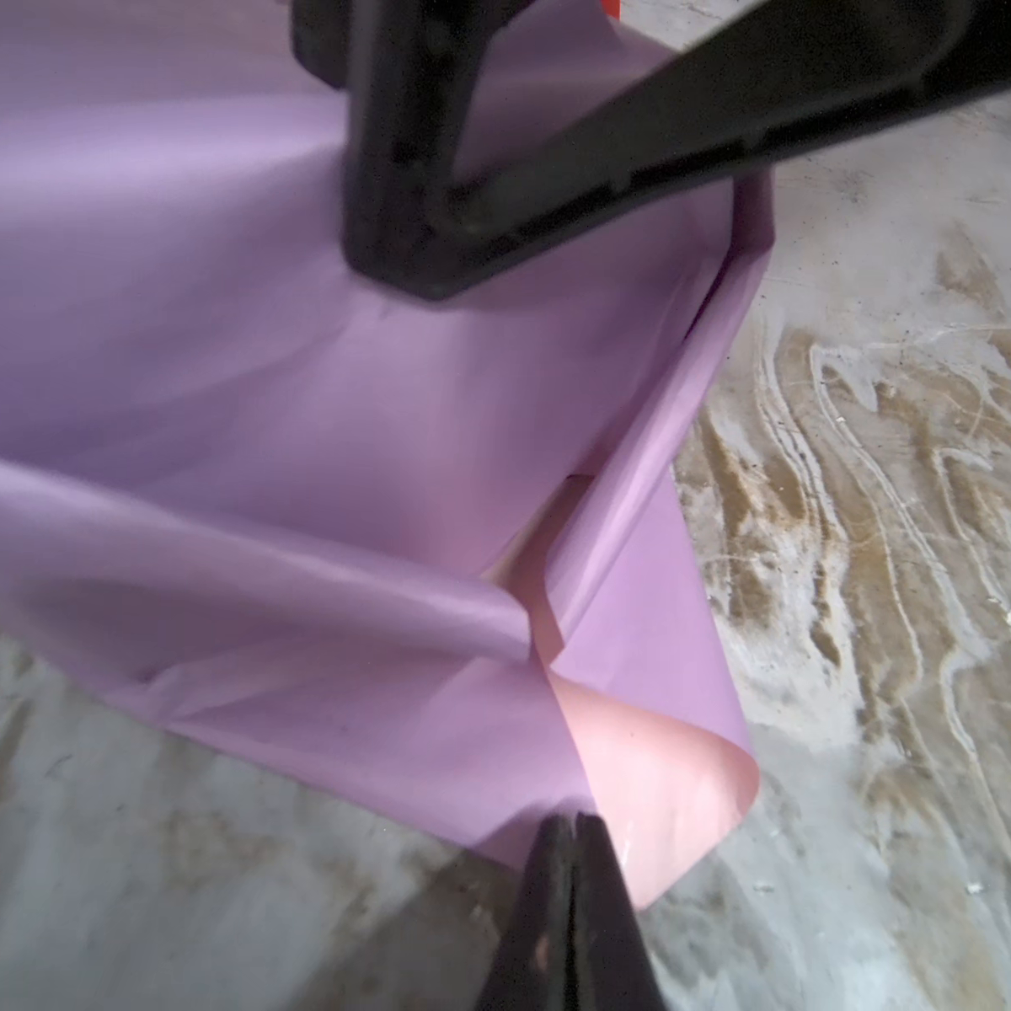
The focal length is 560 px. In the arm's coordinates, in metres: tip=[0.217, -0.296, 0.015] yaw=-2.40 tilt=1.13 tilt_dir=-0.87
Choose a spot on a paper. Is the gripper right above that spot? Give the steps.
Paper: pixel (69, 415)
Spot straight below the gripper: (569, 869)
Gap right in the image ≈ -0.062 m
Gap up in the image ≈ 0.031 m
Image right, in the arm's axes = (cos(yaw), sin(yaw)) = (cos(-2.40), sin(-2.40)) = (-0.737, -0.675)
Image up, in the arm's axes = (-sin(yaw), cos(yaw)) = (0.675, -0.737)
Move = gap right × image right + gap up × image up = -0.062 × (-0.737, -0.675) + 0.031 × (0.675, -0.737) = (0.067, 0.019) m
Target = tip + move = (0.217, -0.296) + (0.067, 0.019) = (0.284, -0.277) m
Length of the move = √(0.067² + 0.019²) = 0.070 m
Lined up (within 0.02 m)? 0.070 ≥ 0.02, so no
